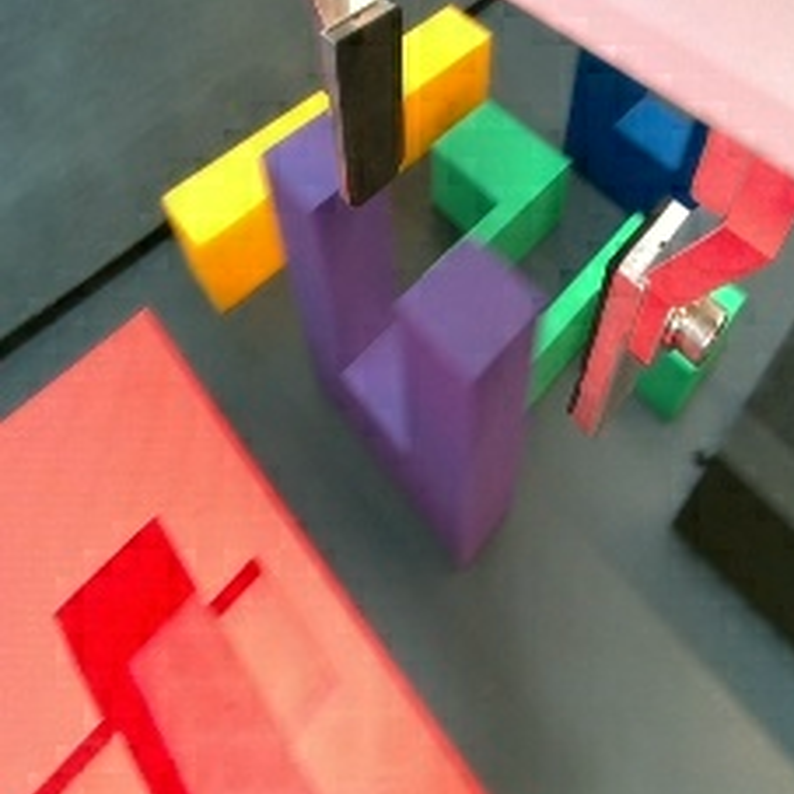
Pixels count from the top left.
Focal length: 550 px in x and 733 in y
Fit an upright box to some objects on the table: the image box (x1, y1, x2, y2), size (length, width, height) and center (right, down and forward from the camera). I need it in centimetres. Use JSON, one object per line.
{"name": "purple U-shaped block", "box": [266, 115, 542, 563], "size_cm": [9.8, 3.3, 10.0], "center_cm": [0.2, -1.1, 20.7]}

